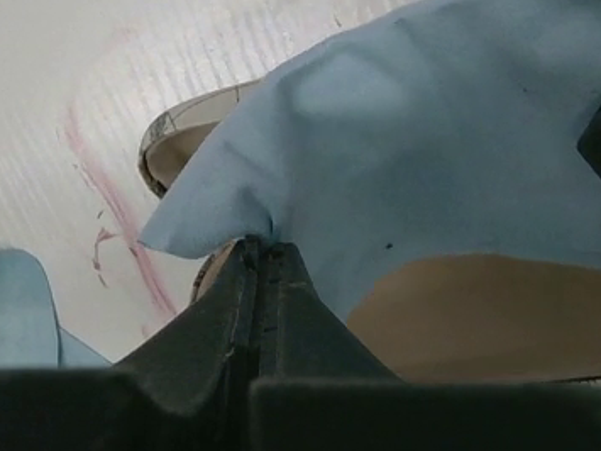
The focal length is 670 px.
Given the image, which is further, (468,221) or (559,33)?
(468,221)

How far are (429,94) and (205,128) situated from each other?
0.06 metres

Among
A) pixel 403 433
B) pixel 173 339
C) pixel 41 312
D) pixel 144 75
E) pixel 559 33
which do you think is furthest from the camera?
pixel 41 312

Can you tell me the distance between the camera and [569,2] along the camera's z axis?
11.6cm

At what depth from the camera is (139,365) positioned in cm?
8.2

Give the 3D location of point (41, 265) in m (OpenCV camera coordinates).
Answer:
(-0.092, 0.014, 0.235)

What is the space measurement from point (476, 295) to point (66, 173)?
0.14 meters

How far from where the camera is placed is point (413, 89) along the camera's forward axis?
5.53 inches

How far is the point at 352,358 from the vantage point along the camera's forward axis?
8.4cm

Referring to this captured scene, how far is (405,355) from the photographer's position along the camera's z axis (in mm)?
176

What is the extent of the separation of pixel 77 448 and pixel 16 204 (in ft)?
0.71

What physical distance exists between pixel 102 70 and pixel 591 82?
0.496 feet

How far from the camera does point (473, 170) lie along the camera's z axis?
15.1cm

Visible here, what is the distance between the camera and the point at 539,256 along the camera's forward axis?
157mm

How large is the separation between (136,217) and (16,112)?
0.176 feet

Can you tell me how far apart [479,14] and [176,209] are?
71mm

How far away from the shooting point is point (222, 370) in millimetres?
79

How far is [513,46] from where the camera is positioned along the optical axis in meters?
0.12

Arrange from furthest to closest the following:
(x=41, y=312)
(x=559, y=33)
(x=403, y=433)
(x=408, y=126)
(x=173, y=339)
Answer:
(x=41, y=312) > (x=408, y=126) > (x=559, y=33) > (x=173, y=339) > (x=403, y=433)

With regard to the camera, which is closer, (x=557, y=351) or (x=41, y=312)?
(x=557, y=351)

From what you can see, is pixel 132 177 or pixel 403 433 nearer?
pixel 403 433

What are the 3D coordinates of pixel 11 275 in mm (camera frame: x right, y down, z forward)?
(-103, 17, 235)

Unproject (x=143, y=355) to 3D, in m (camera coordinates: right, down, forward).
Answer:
(-0.020, 0.016, 0.086)
